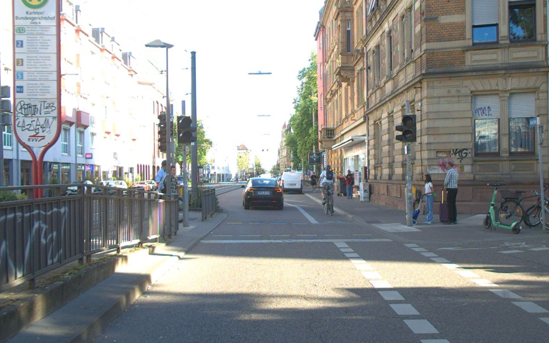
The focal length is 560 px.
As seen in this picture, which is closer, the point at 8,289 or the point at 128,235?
the point at 8,289

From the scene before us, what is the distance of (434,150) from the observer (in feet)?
64.8

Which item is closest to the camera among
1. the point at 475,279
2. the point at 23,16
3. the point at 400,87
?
the point at 23,16

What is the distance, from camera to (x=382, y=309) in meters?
6.21

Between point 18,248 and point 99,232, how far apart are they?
7.77ft

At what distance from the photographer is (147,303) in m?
6.64

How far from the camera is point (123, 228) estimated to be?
28.5ft

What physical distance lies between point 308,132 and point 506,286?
6387 cm

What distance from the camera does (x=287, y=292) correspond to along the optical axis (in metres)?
7.09

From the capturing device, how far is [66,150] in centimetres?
5418

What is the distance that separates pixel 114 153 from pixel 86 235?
64.8 meters

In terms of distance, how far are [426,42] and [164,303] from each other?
15.9 metres

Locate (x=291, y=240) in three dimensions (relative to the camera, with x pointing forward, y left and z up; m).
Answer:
(12.76, -0.40, -1.49)

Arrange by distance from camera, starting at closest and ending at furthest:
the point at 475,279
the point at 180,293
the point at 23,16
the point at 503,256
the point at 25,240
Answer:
the point at 25,240
the point at 23,16
the point at 180,293
the point at 475,279
the point at 503,256

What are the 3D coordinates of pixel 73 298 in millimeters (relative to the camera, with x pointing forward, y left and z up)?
(6007, 2127, -1274)

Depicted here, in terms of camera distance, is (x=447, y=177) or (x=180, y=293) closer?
(x=180, y=293)

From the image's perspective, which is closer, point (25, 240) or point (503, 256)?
point (25, 240)

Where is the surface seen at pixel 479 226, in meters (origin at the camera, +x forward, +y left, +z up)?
(15.04, -5.51, -1.41)

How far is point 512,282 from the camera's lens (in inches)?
298

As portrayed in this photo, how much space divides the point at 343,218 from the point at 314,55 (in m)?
52.2

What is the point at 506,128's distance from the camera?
18.9 m

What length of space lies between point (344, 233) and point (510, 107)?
9090 mm

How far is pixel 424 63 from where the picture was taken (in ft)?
66.1
